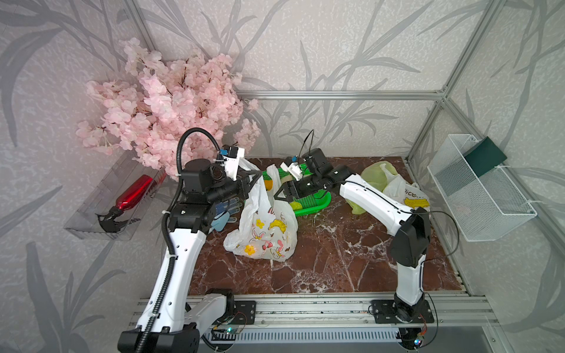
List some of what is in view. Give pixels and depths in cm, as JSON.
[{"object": "aluminium front rail", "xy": [452, 311], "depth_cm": 76.4}, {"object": "red spray bottle", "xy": [111, 223], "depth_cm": 59.7}]
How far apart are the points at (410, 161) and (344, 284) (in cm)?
82.0
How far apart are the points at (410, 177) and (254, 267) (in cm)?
90.5
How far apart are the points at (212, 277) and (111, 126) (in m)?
0.60
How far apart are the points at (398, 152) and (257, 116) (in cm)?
81.8
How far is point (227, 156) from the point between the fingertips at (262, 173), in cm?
13.5
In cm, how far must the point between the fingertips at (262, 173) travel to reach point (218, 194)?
15.6
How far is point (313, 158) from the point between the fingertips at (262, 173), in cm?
16.1
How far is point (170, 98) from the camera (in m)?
0.50
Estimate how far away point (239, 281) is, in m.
0.82
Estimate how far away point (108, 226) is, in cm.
59.2
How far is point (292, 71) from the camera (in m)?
0.91
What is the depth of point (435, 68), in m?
0.89
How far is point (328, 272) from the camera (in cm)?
84.0
